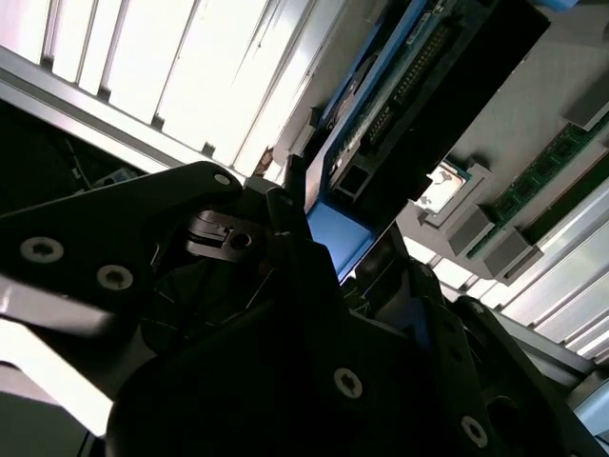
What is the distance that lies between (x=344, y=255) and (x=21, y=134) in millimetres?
1382

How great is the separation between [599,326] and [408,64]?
35.7 centimetres

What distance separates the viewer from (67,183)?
1.218m

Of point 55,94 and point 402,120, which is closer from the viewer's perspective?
point 402,120

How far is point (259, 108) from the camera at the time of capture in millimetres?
257

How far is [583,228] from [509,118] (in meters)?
0.119

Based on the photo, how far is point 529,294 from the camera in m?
0.322

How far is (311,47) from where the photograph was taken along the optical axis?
0.771ft

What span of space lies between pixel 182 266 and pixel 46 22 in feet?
0.772

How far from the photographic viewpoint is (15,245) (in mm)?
62

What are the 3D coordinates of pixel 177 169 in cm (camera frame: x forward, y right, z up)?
(10.2, -3.4, 1.5)

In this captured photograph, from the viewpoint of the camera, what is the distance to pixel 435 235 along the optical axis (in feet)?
0.933

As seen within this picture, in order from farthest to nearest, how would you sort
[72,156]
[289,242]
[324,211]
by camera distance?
[72,156], [324,211], [289,242]

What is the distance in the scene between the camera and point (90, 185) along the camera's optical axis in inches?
47.65

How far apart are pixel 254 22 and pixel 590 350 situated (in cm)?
40.4

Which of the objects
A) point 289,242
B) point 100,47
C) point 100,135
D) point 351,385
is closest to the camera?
point 351,385

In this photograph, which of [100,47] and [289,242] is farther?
[100,47]

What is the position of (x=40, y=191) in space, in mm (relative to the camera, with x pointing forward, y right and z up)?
(1239, -875, 116)

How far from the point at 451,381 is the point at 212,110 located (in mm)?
234

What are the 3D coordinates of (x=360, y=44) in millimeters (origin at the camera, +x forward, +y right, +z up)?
(227, 34, 110)

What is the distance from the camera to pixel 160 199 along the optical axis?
89 mm

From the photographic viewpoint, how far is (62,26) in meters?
0.237

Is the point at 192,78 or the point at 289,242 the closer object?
the point at 289,242
